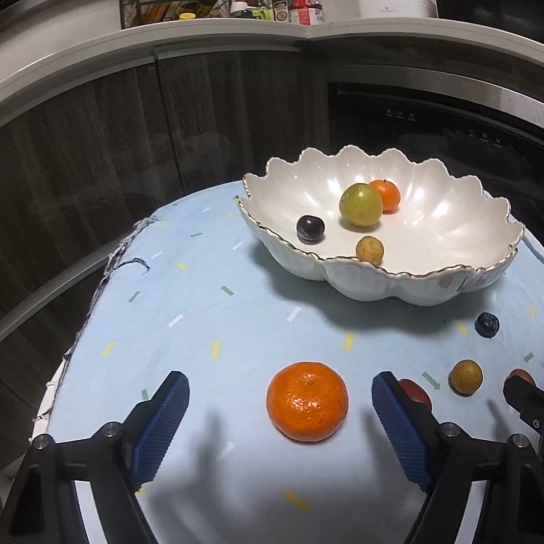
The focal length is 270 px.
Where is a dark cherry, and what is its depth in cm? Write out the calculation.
Position in the image: (309, 227)
Edge pixels: (296, 229), (324, 229)
Apparent size = 324 - 296 = 28 px
Actual size ≈ 2.8 cm
Distance = focal length × actual size / apparent size = 270 × 2.8 / 28 = 27.0 cm
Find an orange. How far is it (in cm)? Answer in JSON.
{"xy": [306, 397], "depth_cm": 12.8}
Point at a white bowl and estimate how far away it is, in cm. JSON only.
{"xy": [449, 240], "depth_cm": 25.6}
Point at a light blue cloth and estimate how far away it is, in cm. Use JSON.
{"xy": [247, 495], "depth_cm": 11.9}
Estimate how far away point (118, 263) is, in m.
0.279
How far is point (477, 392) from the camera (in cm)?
14.2
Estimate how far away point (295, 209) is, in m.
0.304
